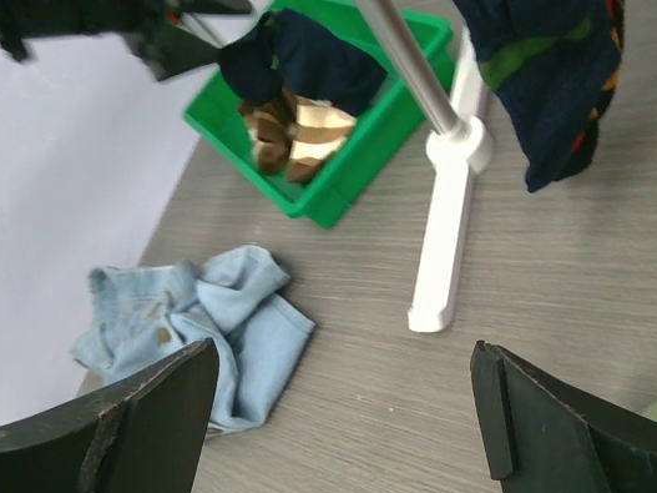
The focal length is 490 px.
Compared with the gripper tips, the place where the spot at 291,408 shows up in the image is lower.
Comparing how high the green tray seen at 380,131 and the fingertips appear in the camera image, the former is higher.
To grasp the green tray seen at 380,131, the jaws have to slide right.
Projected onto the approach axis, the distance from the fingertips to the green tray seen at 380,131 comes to 364 mm.
